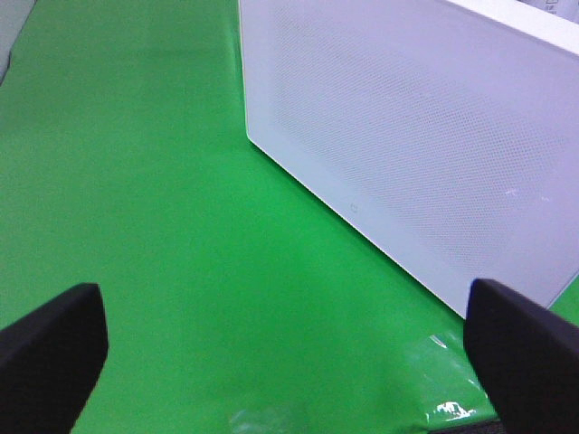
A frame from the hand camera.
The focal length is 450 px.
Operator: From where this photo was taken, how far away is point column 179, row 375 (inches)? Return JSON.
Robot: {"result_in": 14.4}
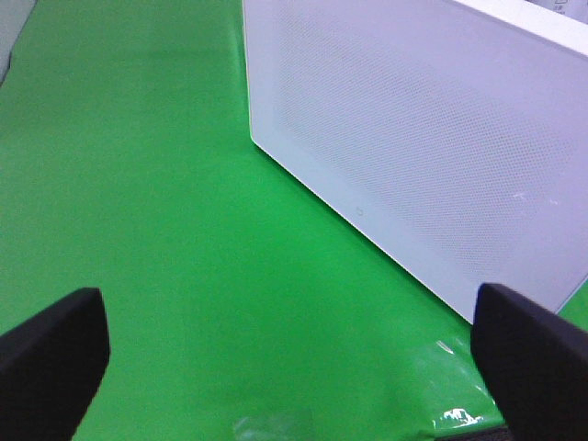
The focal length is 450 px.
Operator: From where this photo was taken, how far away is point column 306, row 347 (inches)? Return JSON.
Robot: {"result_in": 15.2}
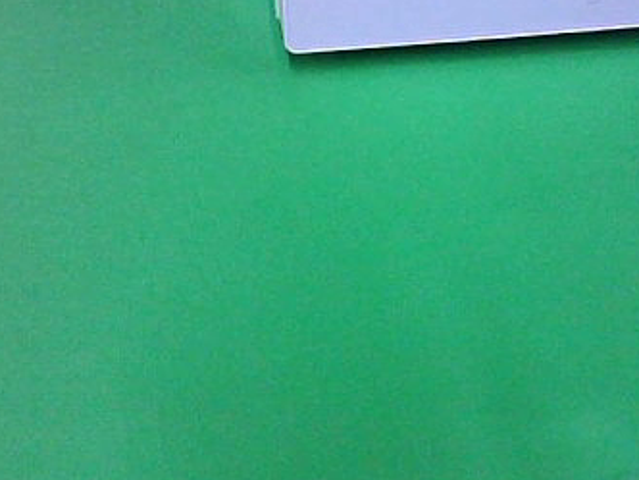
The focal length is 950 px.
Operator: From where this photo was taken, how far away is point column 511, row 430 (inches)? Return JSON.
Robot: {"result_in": 15.9}
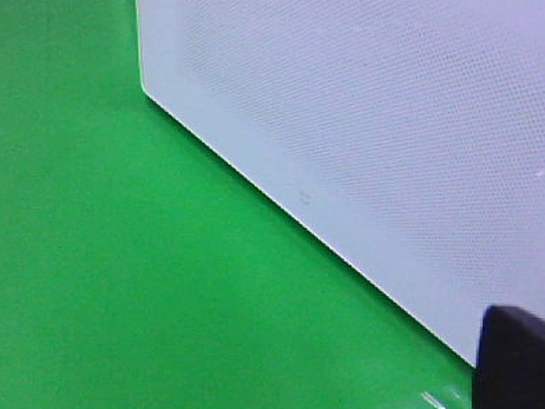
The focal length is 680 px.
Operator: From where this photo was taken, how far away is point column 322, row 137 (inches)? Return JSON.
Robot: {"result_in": 16.1}
